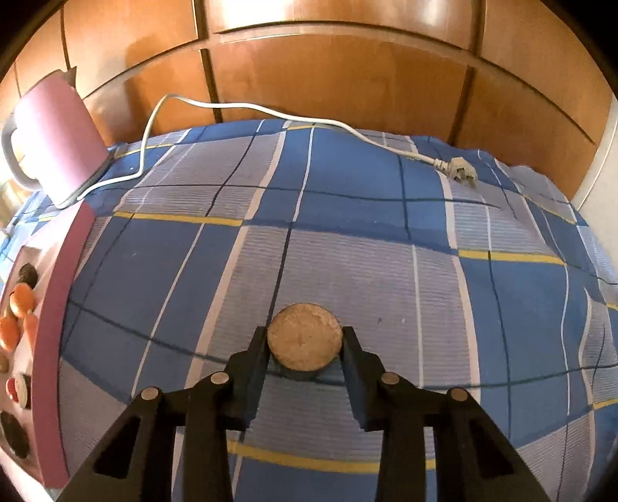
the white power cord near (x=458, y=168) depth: 7.9 inches
